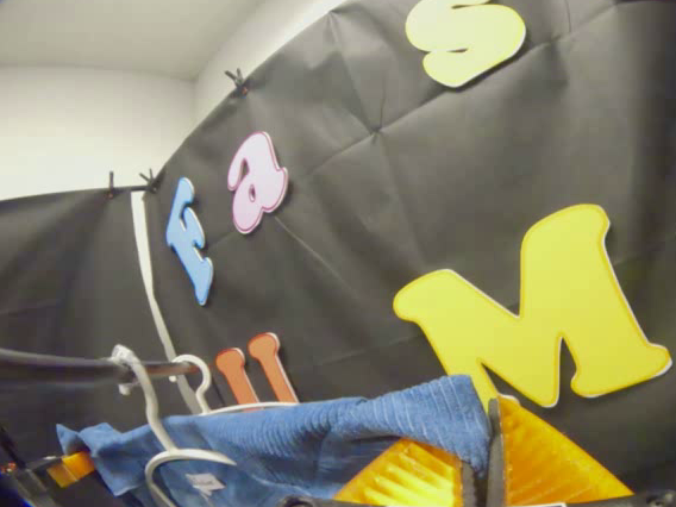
Find how much deeper the spot at pixel (214, 241) is than the spot at pixel (603, 381) in this image. Measure in metres. Answer: 0.575m.
